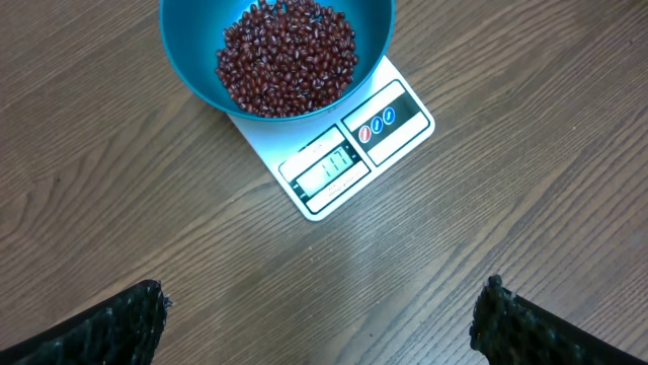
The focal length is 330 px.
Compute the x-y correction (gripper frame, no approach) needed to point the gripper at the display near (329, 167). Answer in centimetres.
0.4 centimetres right; 4.8 centimetres down.
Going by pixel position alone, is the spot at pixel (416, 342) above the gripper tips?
No.
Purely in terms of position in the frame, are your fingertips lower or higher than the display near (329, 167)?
Lower.
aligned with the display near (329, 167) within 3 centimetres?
No.
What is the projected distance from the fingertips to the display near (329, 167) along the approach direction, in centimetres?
Approximately 20.7 centimetres.
